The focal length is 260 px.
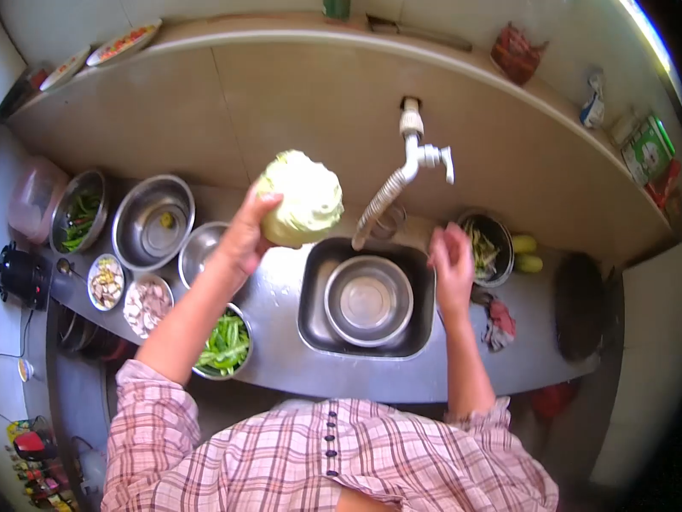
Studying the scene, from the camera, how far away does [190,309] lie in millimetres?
286

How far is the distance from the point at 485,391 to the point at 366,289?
0.55 metres

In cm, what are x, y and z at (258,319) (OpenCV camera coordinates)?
(-20.8, 16.5, 64.0)

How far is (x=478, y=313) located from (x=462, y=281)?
1.414 feet

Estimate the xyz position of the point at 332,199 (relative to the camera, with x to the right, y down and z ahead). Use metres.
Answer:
(-0.010, -0.071, 0.325)

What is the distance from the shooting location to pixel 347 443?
0.806ft

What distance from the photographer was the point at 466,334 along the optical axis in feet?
1.21

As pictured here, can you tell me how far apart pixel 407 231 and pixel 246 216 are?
52.4 centimetres

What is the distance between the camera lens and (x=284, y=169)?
1.010ft

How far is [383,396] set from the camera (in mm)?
631

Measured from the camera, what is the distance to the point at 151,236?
0.66m

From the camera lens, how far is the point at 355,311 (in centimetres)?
84.1

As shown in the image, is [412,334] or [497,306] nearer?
[497,306]

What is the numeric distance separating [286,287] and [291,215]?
37.9 cm

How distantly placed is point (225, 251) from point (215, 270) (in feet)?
0.09

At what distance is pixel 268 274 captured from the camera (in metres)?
0.67

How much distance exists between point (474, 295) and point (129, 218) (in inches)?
42.77

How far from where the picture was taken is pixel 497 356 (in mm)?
664

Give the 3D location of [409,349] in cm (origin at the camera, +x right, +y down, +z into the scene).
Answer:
(22.6, 30.4, 80.0)
